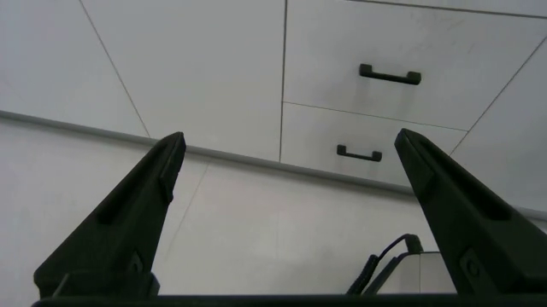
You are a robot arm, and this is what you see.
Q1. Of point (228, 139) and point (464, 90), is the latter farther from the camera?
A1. No.

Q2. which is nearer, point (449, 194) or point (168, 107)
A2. Point (449, 194) sits closer.

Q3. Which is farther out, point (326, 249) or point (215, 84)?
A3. Point (326, 249) sits farther back.

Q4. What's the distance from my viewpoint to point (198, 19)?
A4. The camera is 501 millimeters from point (198, 19).

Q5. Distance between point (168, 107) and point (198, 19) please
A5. Roughly 257 millimeters.

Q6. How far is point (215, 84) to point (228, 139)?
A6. Roughly 164 millimeters in a straight line.

